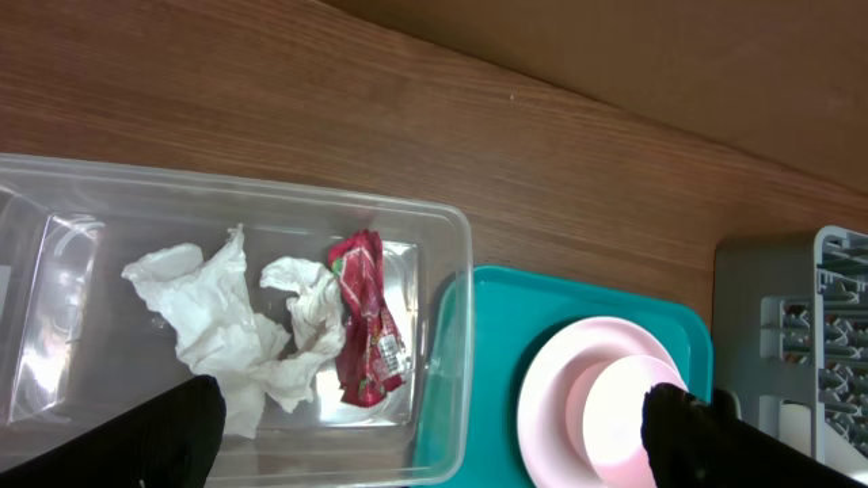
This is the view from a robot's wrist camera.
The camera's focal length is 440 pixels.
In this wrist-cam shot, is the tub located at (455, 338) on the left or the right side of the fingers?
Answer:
Right
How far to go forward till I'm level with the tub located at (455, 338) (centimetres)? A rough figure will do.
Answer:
18 centimetres
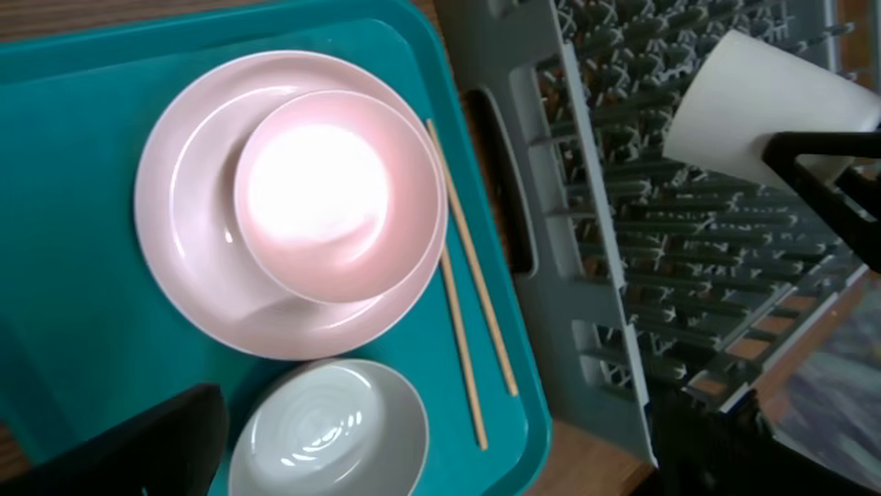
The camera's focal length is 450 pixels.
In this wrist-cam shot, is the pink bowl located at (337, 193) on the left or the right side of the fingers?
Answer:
Left
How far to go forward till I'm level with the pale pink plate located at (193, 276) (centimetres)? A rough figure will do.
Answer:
15 centimetres
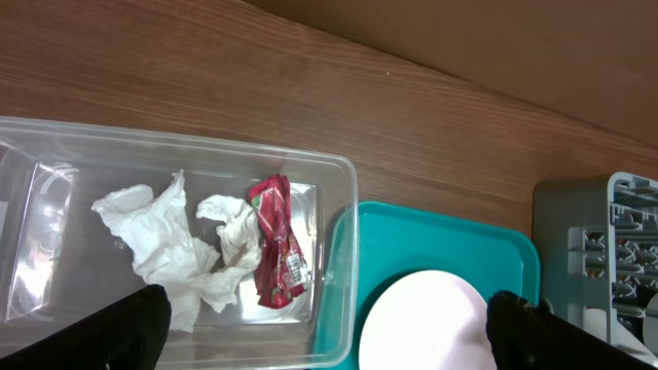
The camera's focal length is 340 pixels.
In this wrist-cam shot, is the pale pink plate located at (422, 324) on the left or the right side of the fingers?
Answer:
Right
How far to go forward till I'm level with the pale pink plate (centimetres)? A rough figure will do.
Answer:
23 centimetres
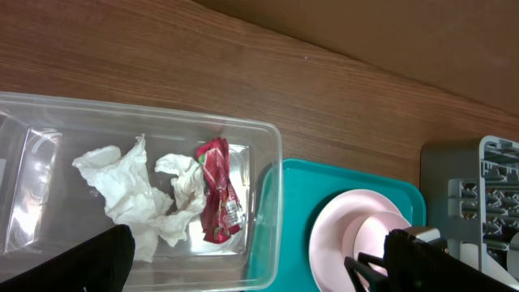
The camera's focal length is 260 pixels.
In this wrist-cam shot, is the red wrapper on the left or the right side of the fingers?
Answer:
Left
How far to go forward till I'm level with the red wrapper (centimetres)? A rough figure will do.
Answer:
22 centimetres
